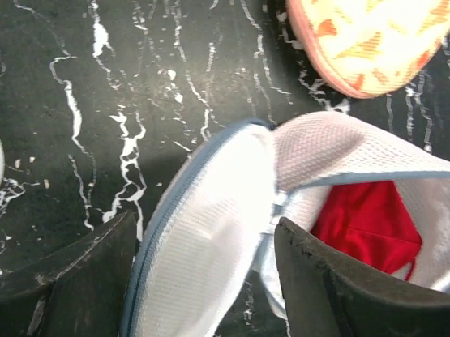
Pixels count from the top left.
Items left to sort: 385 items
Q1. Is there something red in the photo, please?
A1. Yes, there is.

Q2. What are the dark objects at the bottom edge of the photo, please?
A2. Gripper fingers

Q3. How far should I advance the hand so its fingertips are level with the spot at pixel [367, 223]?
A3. 8.5 centimeters.

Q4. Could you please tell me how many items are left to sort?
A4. 385 items

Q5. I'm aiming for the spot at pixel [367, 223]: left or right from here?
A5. Right.

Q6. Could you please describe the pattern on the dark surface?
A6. It has white, vein-like streaks resembling marble.

